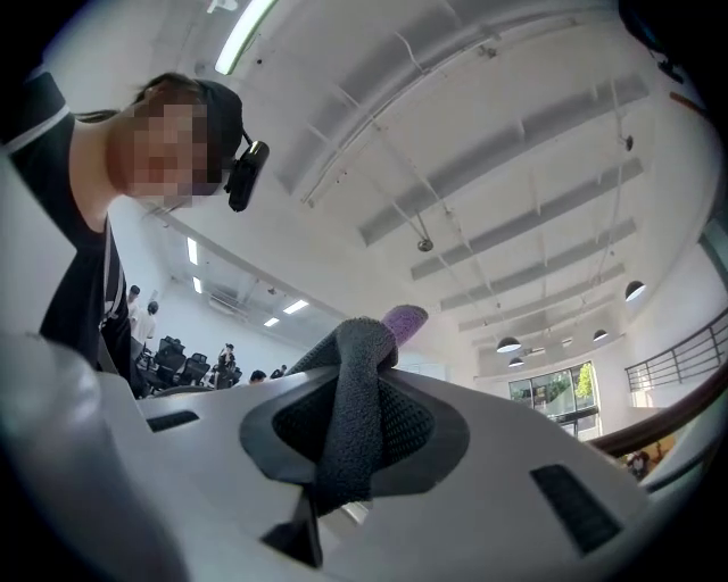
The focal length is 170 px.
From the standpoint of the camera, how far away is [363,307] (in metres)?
2.552

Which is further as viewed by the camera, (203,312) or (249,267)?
(203,312)

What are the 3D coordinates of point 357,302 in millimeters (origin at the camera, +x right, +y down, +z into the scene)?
(-35, 264, 2503)

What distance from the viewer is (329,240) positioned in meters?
2.516

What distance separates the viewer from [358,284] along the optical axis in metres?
2.666

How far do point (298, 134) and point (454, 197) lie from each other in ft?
7.042

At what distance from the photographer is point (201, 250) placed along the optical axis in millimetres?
3667

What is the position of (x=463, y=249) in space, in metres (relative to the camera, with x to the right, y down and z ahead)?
(2.052, -0.704, 3.082)

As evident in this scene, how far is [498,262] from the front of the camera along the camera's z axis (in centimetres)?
313.6

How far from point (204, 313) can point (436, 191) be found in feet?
26.093

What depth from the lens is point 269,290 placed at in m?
3.558

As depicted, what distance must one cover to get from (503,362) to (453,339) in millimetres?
2850

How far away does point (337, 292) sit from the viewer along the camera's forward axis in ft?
7.533

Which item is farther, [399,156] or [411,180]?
[411,180]

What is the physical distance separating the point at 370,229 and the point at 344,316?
5.263 feet

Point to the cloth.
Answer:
[355,376]

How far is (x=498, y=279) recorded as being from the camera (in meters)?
3.564
